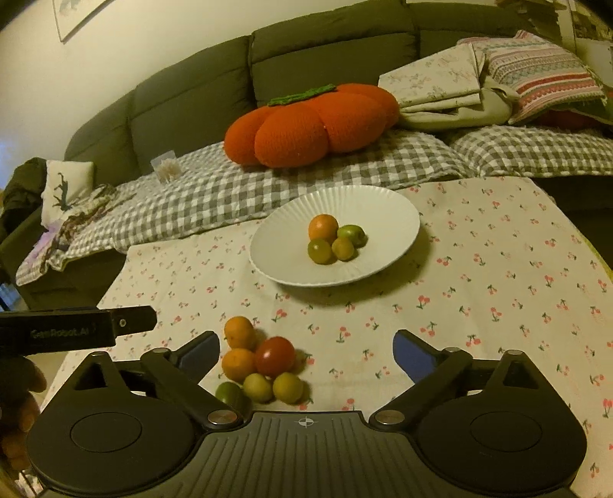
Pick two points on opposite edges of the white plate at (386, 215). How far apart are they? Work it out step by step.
Physical size ≈ 20.6 cm
Edges: (249, 254), (418, 218)
Apparent size = √((418 - 249)² + (254 - 218)²) = 173 px
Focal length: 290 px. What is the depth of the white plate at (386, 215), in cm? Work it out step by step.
Distance from the camera = focal length × physical size / apparent size = 290 × 20.6 / 173 = 34.5 cm
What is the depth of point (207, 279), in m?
0.40
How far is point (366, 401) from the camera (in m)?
0.20
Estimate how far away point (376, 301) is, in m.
0.28
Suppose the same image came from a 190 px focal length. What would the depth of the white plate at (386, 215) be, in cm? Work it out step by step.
Distance from the camera = focal length × physical size / apparent size = 190 × 20.6 / 173 = 22.6 cm
